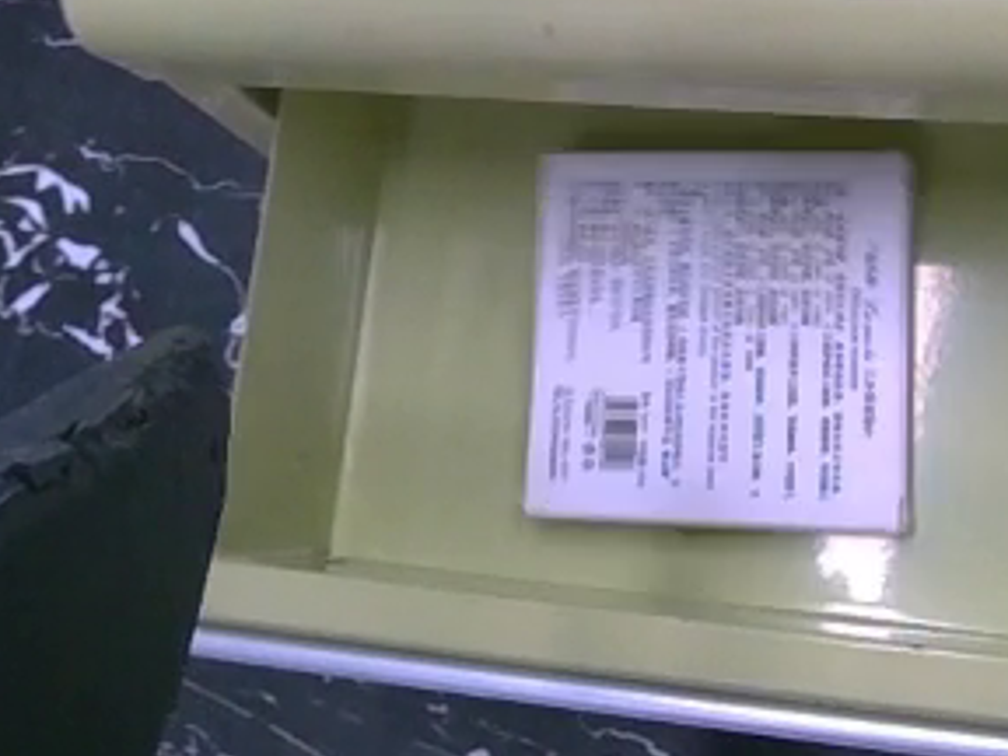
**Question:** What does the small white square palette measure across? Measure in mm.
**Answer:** Measured across, the small white square palette comes to 79 mm.

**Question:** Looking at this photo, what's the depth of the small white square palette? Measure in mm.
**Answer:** From where the picture was taken, the small white square palette is about 315 mm away.

